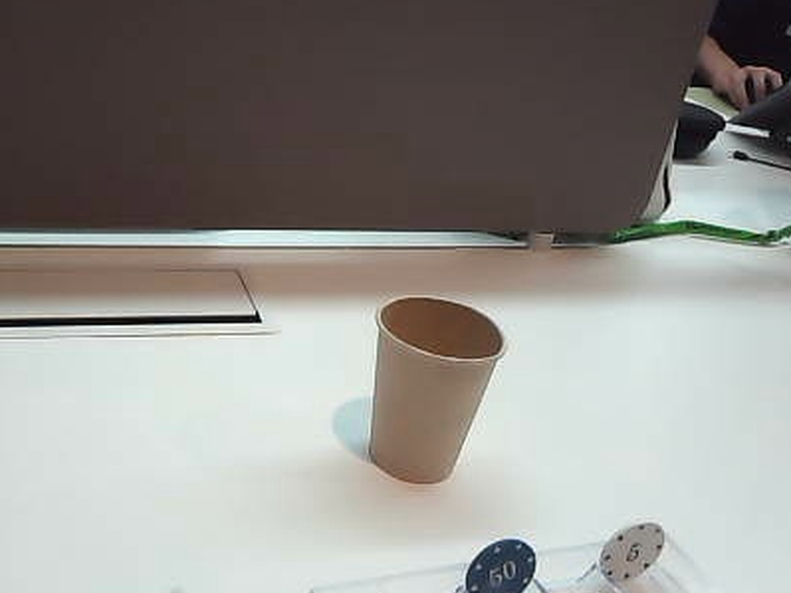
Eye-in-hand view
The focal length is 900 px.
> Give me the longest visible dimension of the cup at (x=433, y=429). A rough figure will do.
Roughly 11 cm.
